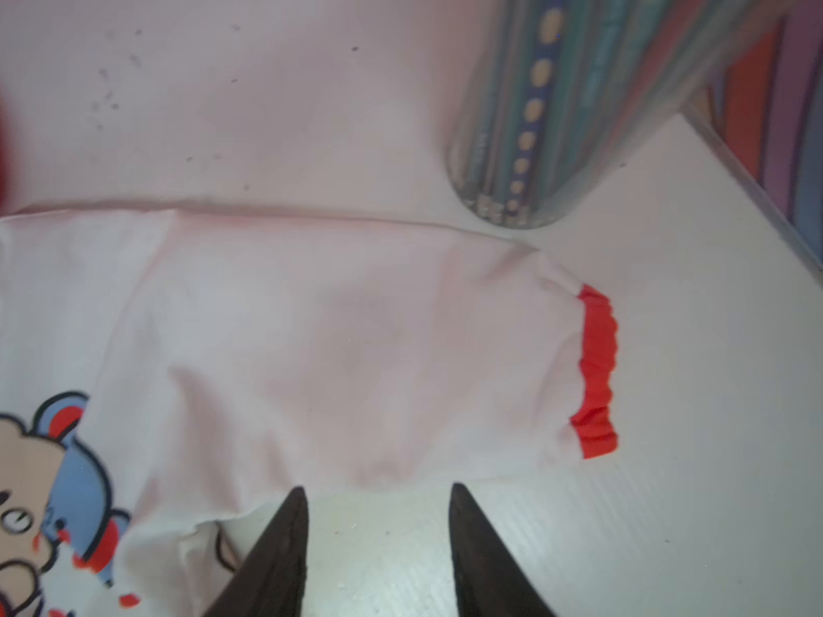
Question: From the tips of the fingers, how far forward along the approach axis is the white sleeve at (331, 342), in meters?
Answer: Something like 0.107 m.

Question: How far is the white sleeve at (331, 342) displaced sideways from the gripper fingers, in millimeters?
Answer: That's 32 mm to the left.

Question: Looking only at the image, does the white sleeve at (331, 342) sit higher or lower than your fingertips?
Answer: The white sleeve at (331, 342) is higher in the image.

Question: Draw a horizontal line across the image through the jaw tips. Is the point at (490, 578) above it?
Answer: No.

